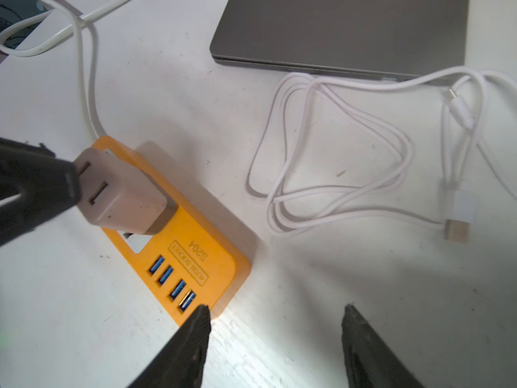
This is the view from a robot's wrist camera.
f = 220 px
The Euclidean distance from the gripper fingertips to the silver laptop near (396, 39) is 212 mm.
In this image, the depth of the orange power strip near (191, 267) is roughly 136 mm.
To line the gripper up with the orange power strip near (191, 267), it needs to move 51 mm left.
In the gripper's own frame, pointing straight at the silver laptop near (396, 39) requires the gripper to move up.
